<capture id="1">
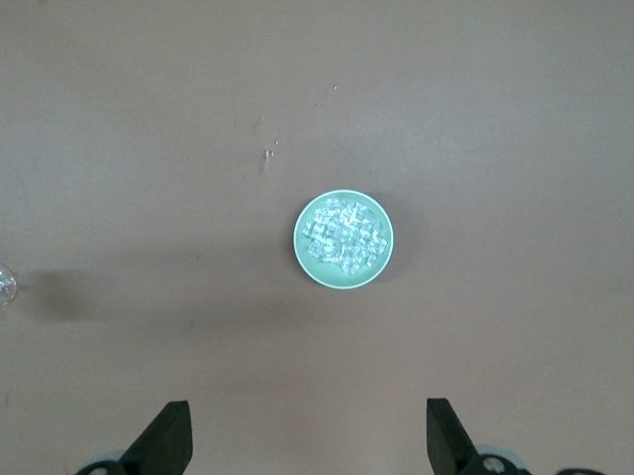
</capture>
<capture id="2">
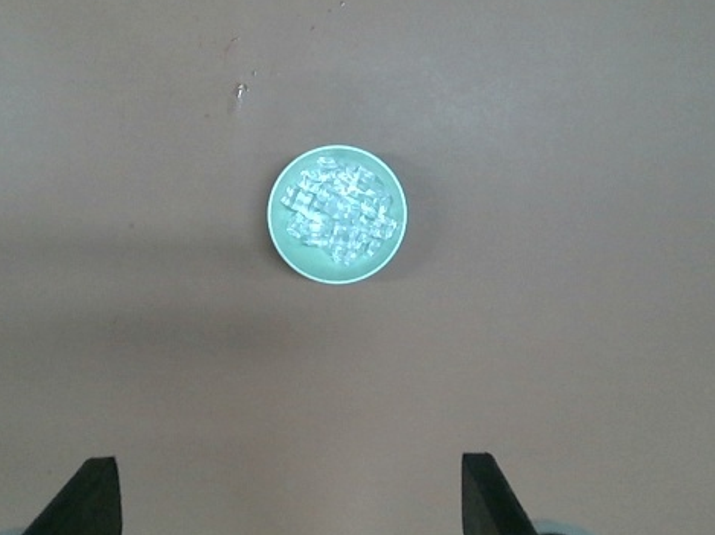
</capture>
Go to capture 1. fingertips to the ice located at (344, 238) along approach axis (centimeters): 43
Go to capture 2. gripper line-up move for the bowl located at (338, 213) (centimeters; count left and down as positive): -2, -5
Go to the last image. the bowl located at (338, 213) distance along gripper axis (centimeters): 44
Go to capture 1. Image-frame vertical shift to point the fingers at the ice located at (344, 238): up
